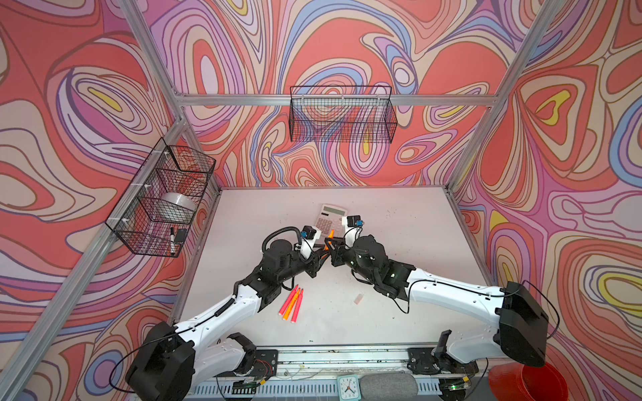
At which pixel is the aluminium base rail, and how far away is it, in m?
(313, 373), 0.735 m
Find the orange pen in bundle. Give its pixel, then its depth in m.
(295, 296), 0.869 m
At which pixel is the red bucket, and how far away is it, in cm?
(547, 379), 62.2 cm
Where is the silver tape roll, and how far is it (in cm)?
(174, 207), 71.0 cm
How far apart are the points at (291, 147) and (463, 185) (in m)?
0.84
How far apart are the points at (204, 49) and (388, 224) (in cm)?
95.9
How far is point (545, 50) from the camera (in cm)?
76.1
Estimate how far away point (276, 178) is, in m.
1.24
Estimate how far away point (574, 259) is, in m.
0.66
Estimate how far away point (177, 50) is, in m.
0.81
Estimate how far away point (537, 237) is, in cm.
76.5
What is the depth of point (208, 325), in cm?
46.3
